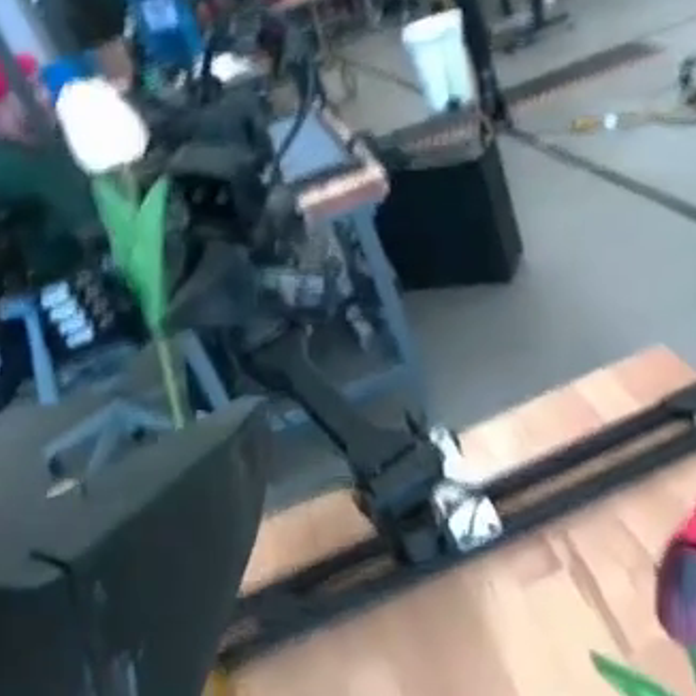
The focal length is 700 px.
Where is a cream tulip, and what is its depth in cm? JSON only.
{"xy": [101, 122], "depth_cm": 37.3}
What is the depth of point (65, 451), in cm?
250.0
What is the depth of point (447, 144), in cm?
282.0
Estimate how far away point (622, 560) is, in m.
0.681
